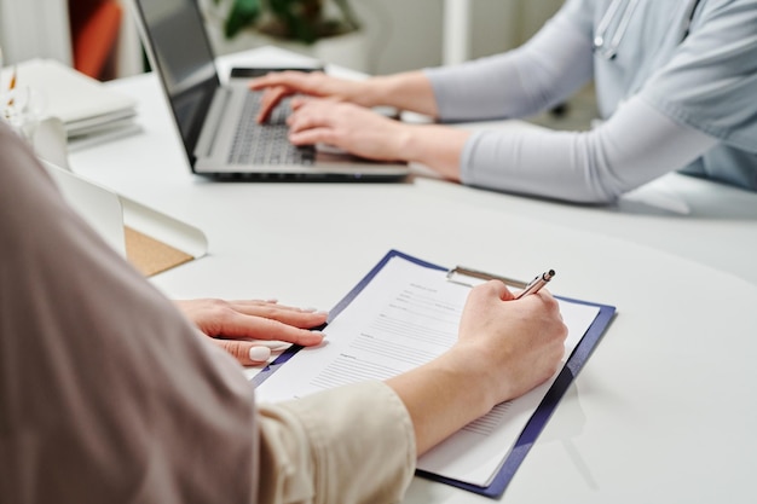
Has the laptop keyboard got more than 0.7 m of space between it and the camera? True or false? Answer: true
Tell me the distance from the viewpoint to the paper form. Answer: roughly 1.23 m
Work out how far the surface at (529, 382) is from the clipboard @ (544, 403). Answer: roughly 0.02 m
